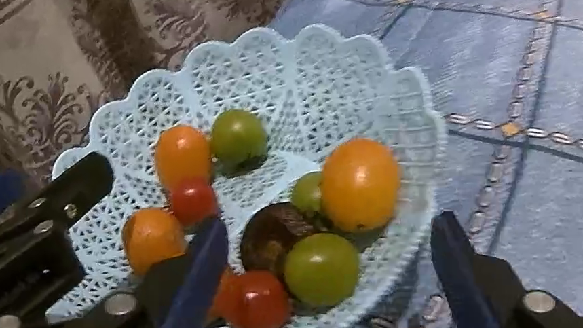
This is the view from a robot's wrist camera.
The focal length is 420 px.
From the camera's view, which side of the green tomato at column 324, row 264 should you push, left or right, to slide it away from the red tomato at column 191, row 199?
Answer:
left
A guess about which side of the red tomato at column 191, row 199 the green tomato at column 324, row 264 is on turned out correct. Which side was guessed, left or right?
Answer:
right
